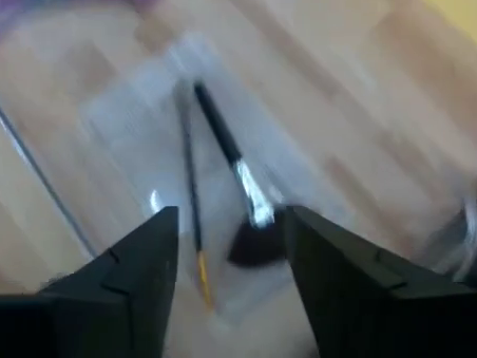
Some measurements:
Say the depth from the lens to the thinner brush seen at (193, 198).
26.0 cm.
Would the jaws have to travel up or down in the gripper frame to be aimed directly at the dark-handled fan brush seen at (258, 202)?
Down.
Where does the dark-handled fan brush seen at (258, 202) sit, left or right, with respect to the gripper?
Right.
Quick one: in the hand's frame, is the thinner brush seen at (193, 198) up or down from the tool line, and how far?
Down: 5.8 cm.
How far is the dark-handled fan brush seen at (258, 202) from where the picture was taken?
25.1 cm.
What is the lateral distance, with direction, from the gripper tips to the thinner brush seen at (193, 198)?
Left: 2.2 cm.
